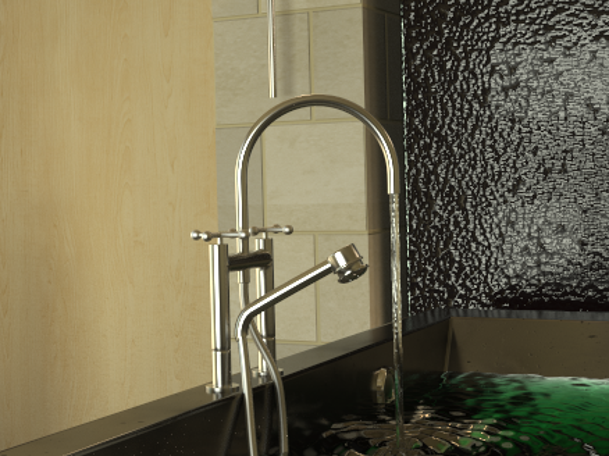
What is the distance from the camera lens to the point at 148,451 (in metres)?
1.63

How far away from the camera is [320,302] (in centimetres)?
345

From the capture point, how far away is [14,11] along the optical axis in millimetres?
4225

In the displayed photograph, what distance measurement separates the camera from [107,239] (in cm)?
411

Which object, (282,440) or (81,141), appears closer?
(282,440)

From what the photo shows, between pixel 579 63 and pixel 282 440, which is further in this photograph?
pixel 579 63

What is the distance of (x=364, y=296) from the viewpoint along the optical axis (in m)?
3.40

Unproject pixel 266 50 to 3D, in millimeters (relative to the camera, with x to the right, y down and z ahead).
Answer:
(-109, -502, 3485)

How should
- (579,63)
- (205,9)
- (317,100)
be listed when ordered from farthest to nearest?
(205,9)
(579,63)
(317,100)

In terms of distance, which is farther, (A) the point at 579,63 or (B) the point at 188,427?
(A) the point at 579,63

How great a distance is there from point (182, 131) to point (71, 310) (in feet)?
2.46

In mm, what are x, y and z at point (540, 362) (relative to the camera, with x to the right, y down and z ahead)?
(506, 289, 2734)

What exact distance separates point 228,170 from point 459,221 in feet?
2.26

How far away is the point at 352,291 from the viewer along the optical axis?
11.2 feet

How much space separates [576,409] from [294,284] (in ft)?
2.35

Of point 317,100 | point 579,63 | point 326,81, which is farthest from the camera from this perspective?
point 326,81

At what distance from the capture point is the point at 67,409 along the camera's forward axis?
13.8 feet

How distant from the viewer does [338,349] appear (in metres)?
2.34

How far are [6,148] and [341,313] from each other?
1.51 m

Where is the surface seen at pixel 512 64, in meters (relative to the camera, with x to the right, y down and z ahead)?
(0.53, -0.42, 3.23)

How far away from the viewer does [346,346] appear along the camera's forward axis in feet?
7.80

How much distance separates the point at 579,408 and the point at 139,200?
6.76 ft

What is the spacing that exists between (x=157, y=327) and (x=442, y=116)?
4.22 ft
